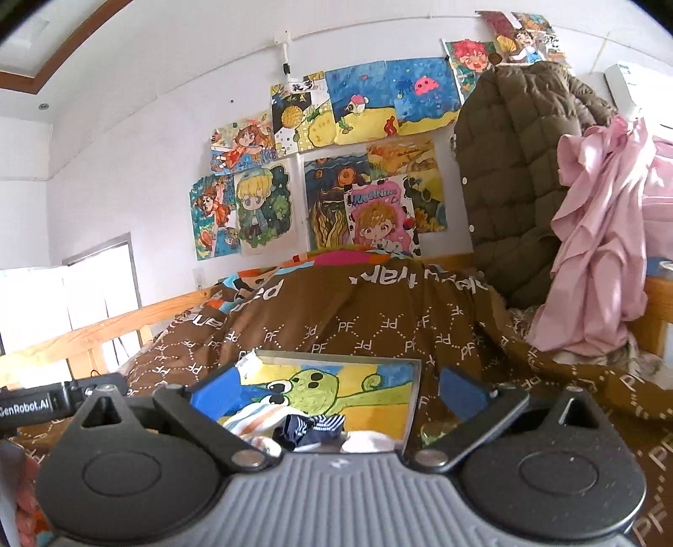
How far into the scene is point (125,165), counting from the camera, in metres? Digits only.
1.346
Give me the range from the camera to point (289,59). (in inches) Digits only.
42.4
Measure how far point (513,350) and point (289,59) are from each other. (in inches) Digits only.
54.2
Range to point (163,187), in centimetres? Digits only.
130.3
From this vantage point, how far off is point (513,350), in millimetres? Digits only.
435
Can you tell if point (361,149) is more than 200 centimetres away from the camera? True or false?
false
